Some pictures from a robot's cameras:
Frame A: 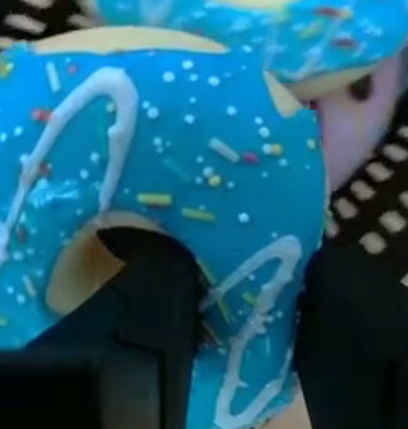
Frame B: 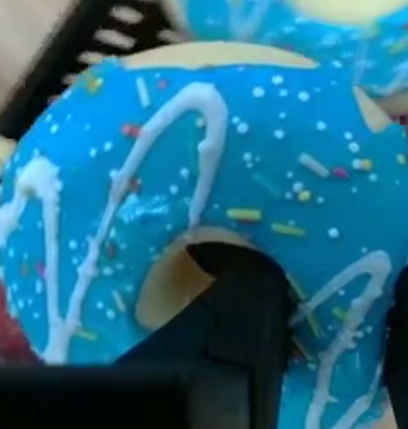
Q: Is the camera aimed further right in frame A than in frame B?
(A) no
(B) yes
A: B
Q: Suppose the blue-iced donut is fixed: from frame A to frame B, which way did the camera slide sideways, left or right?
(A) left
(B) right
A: A
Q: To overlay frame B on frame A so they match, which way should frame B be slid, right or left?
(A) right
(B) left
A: B
